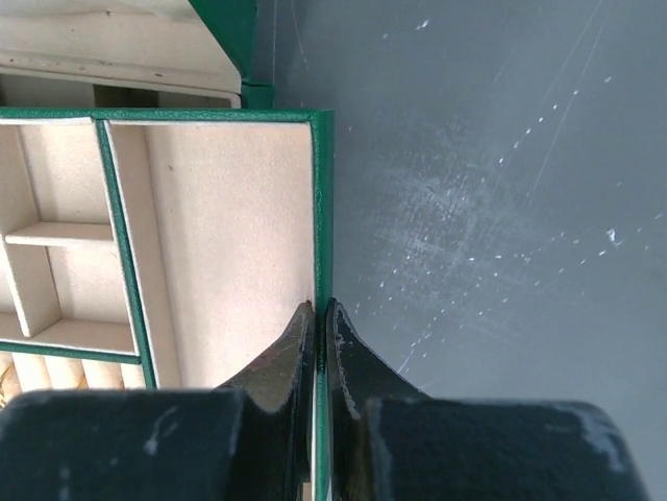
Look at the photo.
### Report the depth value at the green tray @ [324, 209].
12.5 centimetres

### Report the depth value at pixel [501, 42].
20.0 centimetres

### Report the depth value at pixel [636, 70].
20.3 centimetres

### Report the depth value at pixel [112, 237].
14.4 centimetres

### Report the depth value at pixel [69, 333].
15.9 centimetres

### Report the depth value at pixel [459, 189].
22.8 centimetres

